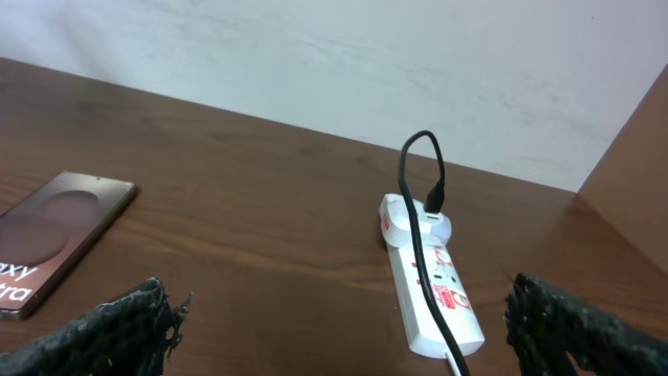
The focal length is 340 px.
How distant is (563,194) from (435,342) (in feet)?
1.637

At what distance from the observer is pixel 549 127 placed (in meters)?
0.616

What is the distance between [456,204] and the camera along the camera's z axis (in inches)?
19.60

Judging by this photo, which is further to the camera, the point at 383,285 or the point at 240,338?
the point at 383,285

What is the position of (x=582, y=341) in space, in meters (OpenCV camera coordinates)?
(0.049, 0.030, 0.065)

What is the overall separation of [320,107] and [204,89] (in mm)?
203

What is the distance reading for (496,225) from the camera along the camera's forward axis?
0.470m

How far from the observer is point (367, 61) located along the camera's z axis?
0.557 meters

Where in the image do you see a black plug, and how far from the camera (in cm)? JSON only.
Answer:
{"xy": [433, 210], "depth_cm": 34.5}

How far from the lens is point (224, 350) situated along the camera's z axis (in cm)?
24.0

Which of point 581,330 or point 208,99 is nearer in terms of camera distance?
point 581,330

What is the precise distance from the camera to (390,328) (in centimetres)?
28.7

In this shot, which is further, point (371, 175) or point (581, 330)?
point (371, 175)

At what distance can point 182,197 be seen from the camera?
0.372 m

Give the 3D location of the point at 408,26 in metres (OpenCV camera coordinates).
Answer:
(0.122, -0.251, 0.530)

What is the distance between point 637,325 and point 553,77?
0.397m

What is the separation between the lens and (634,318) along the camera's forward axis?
1.203 feet

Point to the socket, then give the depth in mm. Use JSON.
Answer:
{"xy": [415, 321], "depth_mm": 278}

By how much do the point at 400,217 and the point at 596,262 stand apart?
1.004 ft
